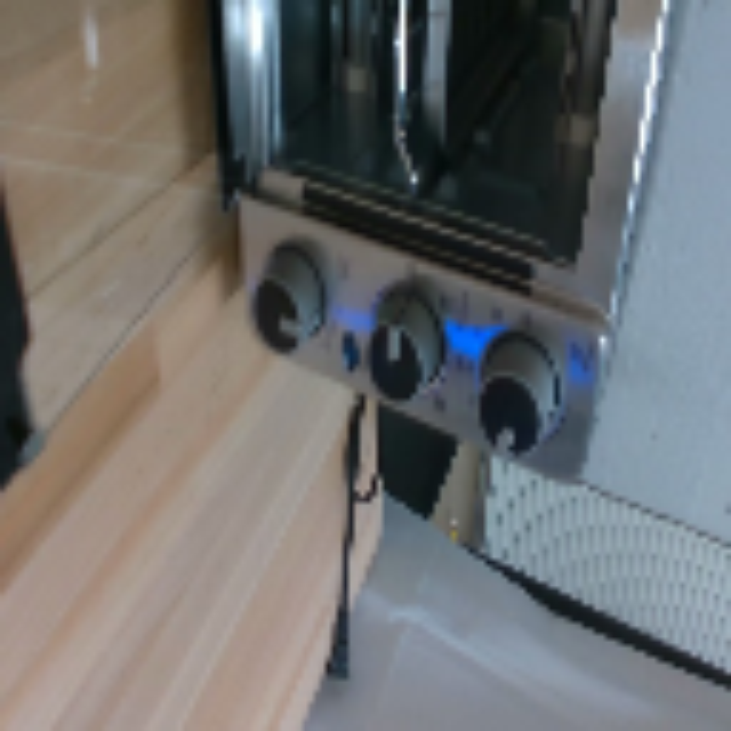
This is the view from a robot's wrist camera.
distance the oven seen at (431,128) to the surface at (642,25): 4.5 in
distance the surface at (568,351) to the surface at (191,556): 9.7 in
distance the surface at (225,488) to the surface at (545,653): 18.5 in
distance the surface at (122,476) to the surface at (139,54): 6.1 in
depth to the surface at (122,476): 14.2 in
